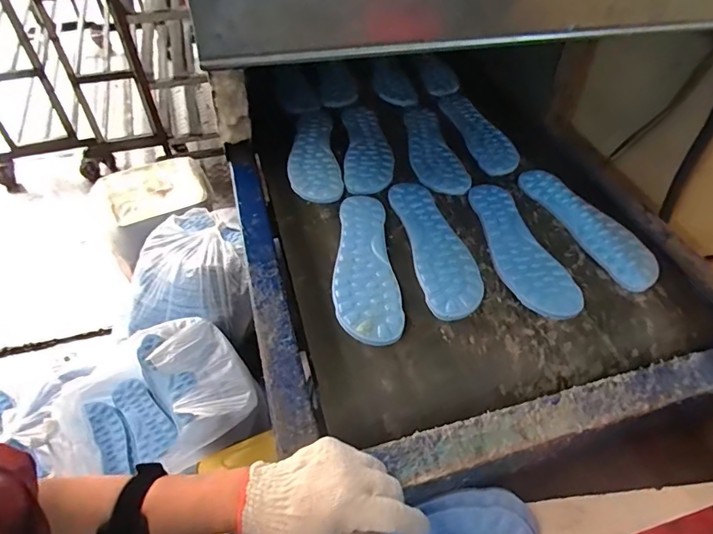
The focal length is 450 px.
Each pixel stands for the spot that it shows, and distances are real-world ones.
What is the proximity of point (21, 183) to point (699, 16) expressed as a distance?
2.003m

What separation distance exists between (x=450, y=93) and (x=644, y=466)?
710mm

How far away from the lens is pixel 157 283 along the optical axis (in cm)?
100.4

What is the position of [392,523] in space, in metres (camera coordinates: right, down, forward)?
(0.028, 0.201, 0.353)

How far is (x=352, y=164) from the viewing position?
0.734m

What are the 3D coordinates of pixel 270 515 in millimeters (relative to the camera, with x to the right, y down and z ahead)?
(-66, 193, 352)

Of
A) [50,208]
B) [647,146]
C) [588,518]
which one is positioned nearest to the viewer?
[588,518]

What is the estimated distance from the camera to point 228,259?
0.976 meters

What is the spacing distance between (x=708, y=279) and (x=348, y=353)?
47.6 cm

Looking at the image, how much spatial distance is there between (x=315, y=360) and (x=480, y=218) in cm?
32.3

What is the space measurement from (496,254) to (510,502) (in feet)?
0.967

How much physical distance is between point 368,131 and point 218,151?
3.762 ft

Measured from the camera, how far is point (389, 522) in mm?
353

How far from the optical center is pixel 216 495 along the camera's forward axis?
36.2cm

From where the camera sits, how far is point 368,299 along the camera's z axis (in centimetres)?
54.5

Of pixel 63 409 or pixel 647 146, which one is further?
pixel 63 409

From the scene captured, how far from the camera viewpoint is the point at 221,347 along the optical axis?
2.838 ft

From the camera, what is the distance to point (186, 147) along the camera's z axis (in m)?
1.748

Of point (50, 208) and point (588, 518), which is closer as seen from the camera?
point (588, 518)

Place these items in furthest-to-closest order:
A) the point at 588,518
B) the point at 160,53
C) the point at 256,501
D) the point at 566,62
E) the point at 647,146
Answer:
the point at 160,53
the point at 566,62
the point at 647,146
the point at 588,518
the point at 256,501

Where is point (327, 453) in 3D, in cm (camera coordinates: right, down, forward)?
(-2.4, 15.6, 37.9)

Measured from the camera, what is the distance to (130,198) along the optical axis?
119.9 cm

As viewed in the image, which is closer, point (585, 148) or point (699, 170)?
point (699, 170)
